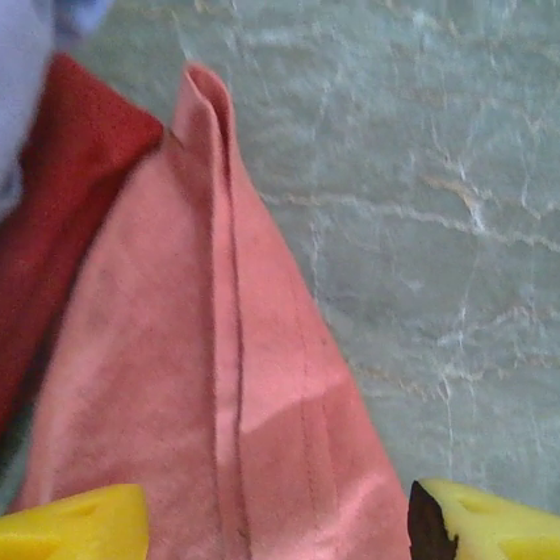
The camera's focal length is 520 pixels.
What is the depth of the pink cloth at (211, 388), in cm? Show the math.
Actual size ≈ 8.0 cm
Opposite edges: (29, 468), (330, 336)
Size in pixels = √((330 − 29)² + (468 − 336)²) = 329 px
Depth = focal length × actual size ÷ size in pixels = 520 × 8.0 ÷ 329 = 12.6 cm
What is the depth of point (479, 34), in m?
0.140
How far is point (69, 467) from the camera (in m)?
0.125
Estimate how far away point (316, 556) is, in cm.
13.3
